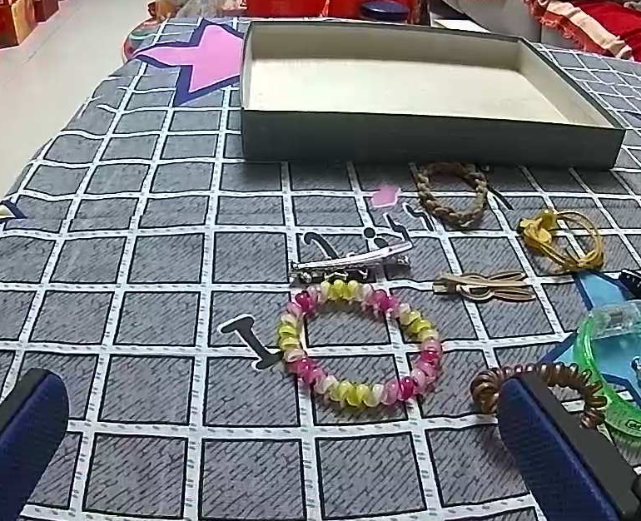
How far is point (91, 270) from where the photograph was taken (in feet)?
0.800

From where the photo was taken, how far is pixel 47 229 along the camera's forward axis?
0.262 meters

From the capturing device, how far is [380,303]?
0.764 ft

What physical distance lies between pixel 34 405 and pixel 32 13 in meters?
2.902

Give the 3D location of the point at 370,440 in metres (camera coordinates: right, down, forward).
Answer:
(0.020, 0.069, 0.188)

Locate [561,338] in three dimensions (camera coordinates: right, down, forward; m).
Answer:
(0.118, 0.039, 0.230)

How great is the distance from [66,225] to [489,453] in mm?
245

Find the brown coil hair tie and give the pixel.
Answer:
(590, 400)

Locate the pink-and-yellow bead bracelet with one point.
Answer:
(360, 344)

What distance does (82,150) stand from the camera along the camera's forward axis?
0.330 metres

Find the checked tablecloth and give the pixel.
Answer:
(141, 488)

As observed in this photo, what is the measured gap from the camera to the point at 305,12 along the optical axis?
31.93 inches

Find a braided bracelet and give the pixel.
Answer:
(450, 193)

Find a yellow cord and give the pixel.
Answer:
(563, 236)

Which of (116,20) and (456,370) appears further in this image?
(116,20)

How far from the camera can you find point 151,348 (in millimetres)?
212

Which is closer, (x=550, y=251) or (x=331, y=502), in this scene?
(x=331, y=502)

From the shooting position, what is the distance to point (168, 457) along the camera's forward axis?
0.175 metres

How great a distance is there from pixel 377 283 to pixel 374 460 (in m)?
0.094

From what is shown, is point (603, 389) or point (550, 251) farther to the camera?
point (550, 251)

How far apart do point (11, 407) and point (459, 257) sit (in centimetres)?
23.2

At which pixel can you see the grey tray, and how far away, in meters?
(425, 139), 0.324 meters

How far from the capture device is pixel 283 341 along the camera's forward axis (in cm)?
21.3
